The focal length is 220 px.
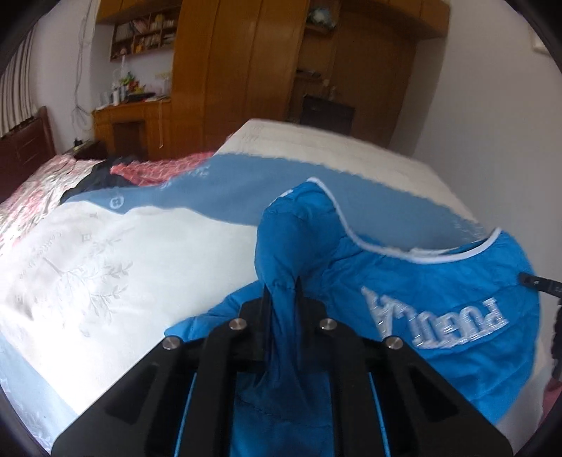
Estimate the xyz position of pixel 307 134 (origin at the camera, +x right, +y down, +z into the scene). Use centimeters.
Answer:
(10.8, -38.5, 80.2)

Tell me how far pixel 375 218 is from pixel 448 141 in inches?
61.10

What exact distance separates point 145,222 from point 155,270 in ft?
0.324

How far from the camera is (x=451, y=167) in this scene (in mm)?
1187

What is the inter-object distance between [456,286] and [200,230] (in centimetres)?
33.9

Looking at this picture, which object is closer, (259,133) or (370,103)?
(259,133)

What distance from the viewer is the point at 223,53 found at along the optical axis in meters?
1.236

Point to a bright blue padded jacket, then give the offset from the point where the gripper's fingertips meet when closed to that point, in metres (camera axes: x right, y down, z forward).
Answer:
(404, 281), offset (0.126, 0.019, 0.056)

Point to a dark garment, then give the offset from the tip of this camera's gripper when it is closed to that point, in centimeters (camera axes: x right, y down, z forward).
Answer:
(102, 179), offset (-68.4, -22.5, 46.1)

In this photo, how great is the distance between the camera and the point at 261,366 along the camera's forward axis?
6.2cm

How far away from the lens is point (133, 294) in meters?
0.193

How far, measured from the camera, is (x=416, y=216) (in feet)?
1.460

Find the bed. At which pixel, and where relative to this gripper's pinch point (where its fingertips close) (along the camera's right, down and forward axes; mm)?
[105, 264], offset (-231, 11, 79)

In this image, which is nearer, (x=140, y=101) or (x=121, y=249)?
(x=121, y=249)

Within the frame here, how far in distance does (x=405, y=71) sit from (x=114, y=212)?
2828 mm

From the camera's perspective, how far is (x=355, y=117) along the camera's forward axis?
82.45 inches

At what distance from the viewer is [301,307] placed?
0.285 feet

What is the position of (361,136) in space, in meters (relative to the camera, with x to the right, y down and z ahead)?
(0.959, -1.097, 2.233)

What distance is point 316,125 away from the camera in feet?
4.954

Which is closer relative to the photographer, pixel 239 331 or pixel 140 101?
pixel 239 331
